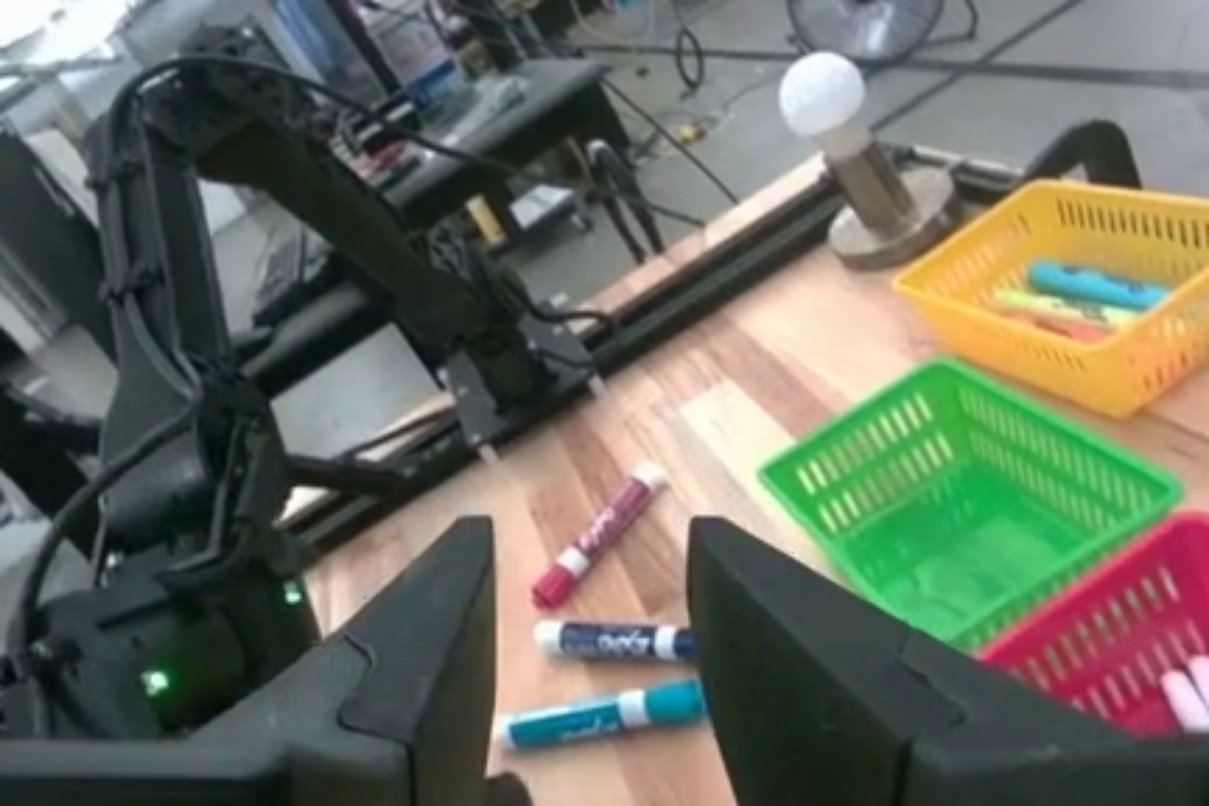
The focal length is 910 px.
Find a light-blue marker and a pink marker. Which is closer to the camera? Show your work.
Light-blue marker: at (673, 703), depth ≈ 42.3 cm
Pink marker: at (552, 586), depth ≈ 54.6 cm
Comparison: 42.3 < 54.6
Answer: light-blue marker
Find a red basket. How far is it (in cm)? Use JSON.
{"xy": [1202, 583], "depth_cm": 30.9}
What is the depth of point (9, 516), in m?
3.22
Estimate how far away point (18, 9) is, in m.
4.03
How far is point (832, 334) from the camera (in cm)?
62.3
